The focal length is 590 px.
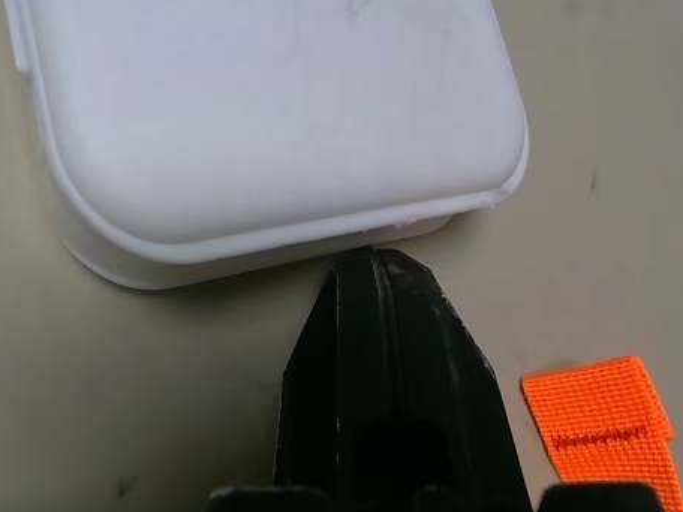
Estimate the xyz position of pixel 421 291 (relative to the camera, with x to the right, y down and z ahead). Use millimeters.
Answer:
(13, 6, 95)

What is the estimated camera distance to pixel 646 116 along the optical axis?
168 millimetres

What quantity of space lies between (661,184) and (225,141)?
0.430 feet

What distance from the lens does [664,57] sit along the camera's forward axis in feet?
0.58

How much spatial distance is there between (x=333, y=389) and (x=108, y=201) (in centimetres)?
4.0

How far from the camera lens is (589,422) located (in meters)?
0.13

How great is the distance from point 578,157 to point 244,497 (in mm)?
127

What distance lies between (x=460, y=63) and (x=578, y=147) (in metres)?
0.07

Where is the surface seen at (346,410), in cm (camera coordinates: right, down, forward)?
(0.1, 2.0, 7.8)

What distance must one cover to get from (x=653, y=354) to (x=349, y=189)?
0.10 metres

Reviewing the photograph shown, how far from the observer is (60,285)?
0.10 m

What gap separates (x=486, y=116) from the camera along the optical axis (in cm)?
10.4

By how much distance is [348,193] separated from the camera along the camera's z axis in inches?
3.60

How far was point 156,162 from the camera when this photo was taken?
0.08 metres

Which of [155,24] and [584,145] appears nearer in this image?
[155,24]

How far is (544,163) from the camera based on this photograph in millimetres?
148

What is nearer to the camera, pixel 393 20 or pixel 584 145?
pixel 393 20

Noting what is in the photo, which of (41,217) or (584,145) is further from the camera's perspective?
(584,145)

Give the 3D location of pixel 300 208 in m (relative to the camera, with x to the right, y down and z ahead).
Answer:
(-0.006, -0.007, 0.089)

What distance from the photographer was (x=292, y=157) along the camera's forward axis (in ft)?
0.29
